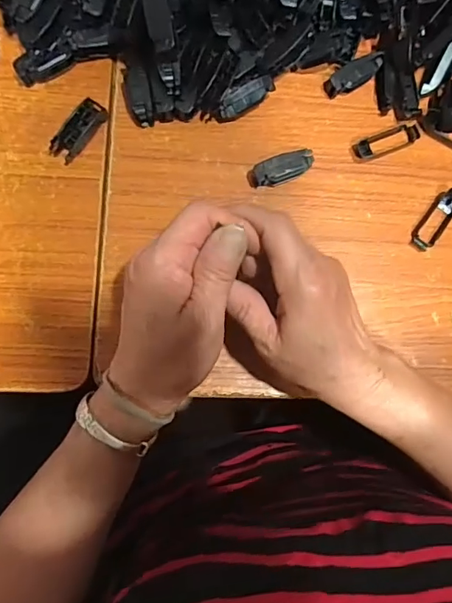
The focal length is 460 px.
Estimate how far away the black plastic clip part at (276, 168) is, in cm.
36.2
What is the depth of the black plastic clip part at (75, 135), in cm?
34.9
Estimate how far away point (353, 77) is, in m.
0.374
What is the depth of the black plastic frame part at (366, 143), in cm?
38.1
